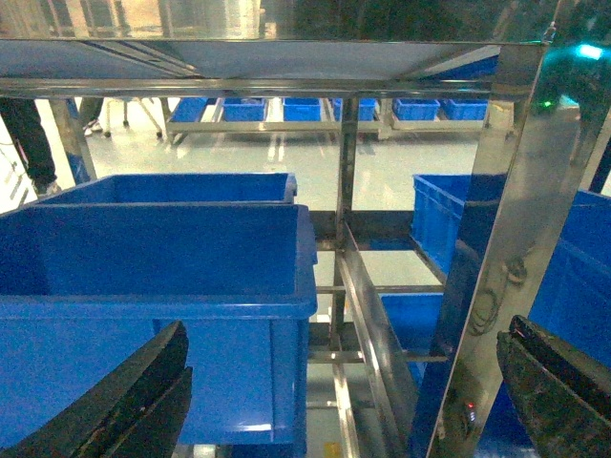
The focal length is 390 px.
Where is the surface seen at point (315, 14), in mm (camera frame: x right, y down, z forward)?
(0, -80, 137)

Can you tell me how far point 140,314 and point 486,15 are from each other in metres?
0.302

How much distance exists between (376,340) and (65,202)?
0.654 meters

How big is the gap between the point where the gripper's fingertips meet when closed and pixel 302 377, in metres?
0.298

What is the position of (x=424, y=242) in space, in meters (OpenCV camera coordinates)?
(0.257, 0.009, 0.908)

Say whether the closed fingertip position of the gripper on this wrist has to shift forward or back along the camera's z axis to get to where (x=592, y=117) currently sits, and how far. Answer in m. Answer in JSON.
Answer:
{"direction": "forward", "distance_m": 0.053}

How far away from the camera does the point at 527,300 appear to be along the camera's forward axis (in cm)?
20.3

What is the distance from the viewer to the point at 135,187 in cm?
91.1

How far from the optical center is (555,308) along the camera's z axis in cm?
46.6

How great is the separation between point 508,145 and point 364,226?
84.1cm

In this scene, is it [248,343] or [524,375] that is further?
[248,343]

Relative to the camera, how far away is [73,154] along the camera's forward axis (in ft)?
3.078

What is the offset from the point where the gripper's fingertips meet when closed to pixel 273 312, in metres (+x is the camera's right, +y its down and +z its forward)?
(-0.043, 0.038, 0.219)

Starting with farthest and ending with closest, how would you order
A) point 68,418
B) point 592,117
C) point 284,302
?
point 284,302
point 592,117
point 68,418

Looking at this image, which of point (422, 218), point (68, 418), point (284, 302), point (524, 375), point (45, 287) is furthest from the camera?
point (422, 218)

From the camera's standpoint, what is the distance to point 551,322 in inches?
18.69

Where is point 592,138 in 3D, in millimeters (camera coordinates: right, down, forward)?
(115, -42, 159)

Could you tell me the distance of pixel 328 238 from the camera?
3.287 feet

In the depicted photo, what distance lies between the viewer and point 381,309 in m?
0.578

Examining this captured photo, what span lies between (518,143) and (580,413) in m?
0.127

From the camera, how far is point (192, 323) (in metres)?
0.333

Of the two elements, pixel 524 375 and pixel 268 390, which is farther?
pixel 268 390

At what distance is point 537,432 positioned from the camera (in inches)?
3.42

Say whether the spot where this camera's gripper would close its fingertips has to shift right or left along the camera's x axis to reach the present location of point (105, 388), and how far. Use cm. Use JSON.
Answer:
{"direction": "left", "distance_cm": 4.9}

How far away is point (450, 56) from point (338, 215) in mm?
785

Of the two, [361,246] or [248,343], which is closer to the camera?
[248,343]

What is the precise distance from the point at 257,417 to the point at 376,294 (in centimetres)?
29.7
